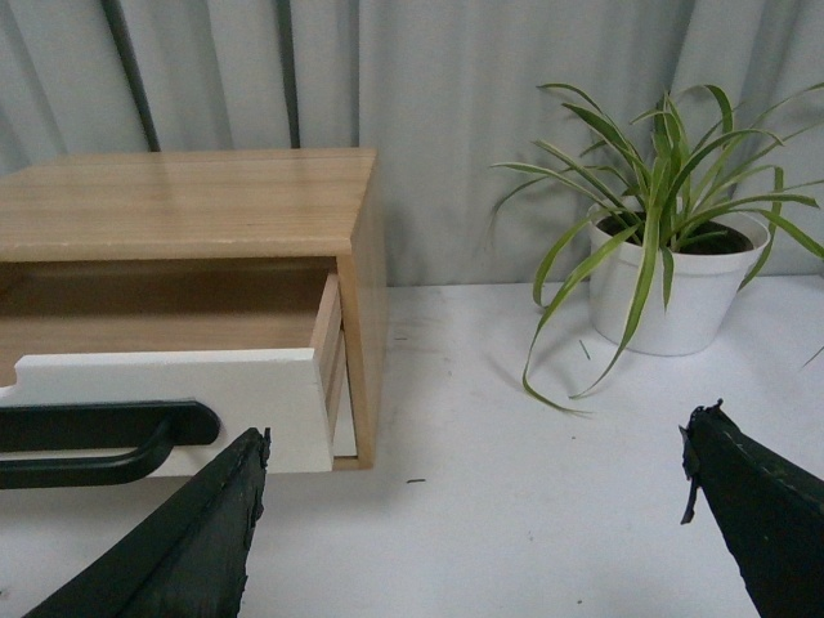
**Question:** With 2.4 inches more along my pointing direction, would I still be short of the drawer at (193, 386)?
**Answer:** yes

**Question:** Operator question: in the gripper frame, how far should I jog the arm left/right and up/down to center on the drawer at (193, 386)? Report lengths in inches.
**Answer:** 4.5 inches to the left, 3.3 inches down

